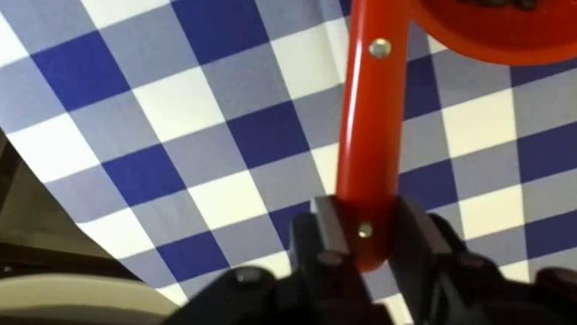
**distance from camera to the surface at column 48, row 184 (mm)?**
approximately 371 mm

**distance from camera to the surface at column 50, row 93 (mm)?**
approximately 332 mm

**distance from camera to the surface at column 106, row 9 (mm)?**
approximately 306 mm

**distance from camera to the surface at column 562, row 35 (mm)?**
approximately 295 mm

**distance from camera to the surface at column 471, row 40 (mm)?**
approximately 284 mm

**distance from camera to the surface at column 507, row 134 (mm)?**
approximately 391 mm

